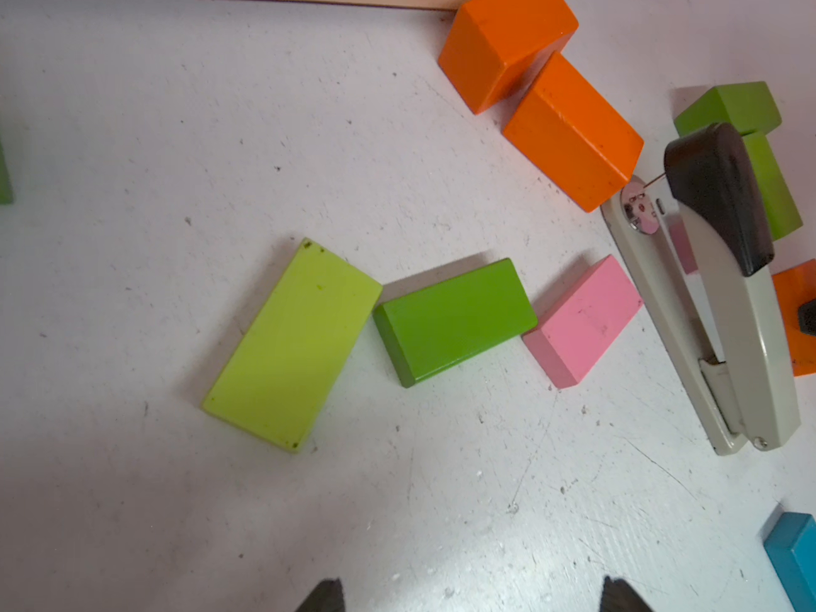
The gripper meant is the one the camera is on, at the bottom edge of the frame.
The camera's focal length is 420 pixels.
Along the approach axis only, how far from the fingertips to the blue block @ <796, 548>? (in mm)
about 93 millimeters

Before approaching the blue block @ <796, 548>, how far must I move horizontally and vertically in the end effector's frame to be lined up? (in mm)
right by 170 millimeters and down by 91 millimeters

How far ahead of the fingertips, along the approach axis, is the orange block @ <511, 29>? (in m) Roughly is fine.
about 0.16 meters

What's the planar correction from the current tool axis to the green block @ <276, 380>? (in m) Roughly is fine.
left by 0.06 meters and up by 0.03 meters

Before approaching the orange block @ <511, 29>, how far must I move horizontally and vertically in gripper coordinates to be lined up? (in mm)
right by 18 millimeters and up by 126 millimeters

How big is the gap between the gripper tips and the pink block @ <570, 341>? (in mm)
about 112 millimeters

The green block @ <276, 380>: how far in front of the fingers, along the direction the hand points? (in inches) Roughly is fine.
about 2 inches

